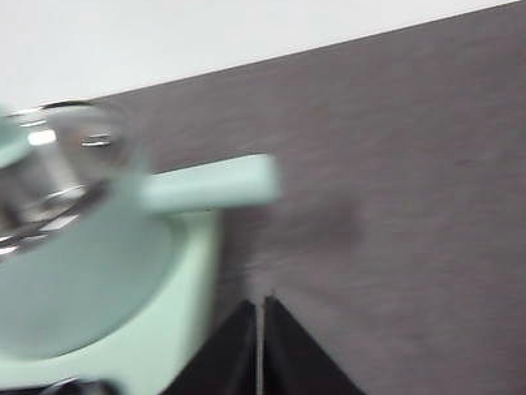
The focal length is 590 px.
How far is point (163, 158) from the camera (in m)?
0.63
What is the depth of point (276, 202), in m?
0.51
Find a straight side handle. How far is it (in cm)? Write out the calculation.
Location: (215, 183)
Endpoints: (143, 193), (277, 177)
Apparent size = sqrt((277 - 143)^2 + (193 - 177)^2) = 135 px
True size: about 8.5 cm
Distance from the camera = focal length * true size / apparent size = 590 * 8.5 / 135 = 37.1 cm
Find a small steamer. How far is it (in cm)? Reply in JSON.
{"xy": [64, 273], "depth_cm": 33.0}
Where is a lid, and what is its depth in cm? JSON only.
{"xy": [26, 174], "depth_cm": 36.1}
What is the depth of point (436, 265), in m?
0.41
